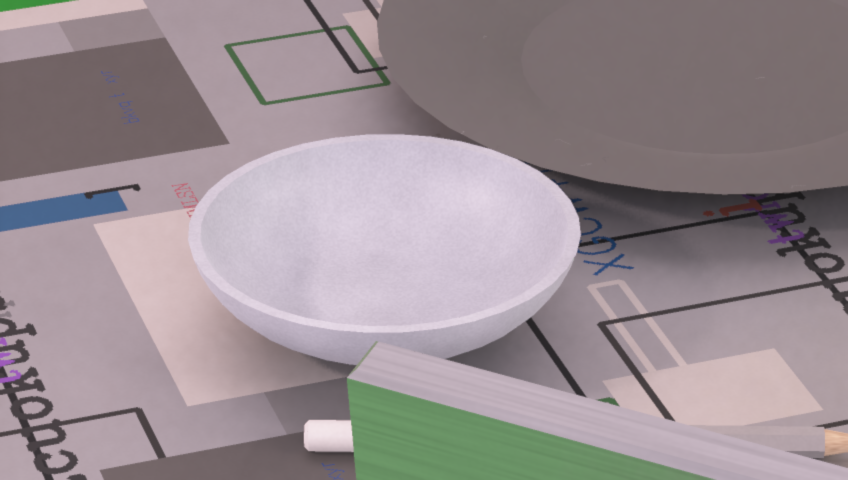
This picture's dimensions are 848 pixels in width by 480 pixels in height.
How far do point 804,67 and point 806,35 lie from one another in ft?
0.06

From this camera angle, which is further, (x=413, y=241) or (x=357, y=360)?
(x=413, y=241)

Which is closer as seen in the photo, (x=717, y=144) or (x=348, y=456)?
(x=348, y=456)

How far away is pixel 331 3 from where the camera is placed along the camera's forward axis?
1044 mm

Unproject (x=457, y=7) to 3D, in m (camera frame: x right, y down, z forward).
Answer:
(0.009, -0.066, 1.017)

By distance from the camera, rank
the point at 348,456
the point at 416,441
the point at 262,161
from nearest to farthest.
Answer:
the point at 416,441 → the point at 348,456 → the point at 262,161

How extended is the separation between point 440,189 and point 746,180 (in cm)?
7.9

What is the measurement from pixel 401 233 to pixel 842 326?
0.12 meters

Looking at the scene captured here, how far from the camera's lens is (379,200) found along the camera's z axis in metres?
0.92

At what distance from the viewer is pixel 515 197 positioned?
91.1cm

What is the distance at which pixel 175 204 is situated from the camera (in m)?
0.94

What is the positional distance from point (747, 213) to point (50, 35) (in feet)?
0.71

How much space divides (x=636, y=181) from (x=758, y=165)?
3.6 cm

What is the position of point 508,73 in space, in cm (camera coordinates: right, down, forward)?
(2.3, -4.6, 99.3)

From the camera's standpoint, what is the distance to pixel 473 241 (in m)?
0.91

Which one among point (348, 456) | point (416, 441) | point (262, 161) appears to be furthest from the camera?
point (262, 161)

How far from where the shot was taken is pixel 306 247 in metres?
0.91

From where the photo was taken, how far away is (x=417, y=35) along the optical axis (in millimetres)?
998

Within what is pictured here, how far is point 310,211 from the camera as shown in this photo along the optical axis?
919mm

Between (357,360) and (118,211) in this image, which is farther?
(118,211)

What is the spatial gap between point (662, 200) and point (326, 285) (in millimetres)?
100

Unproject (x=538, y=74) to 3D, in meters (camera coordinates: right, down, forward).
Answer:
(0.032, -0.046, 0.997)

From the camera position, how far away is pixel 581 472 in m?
0.45
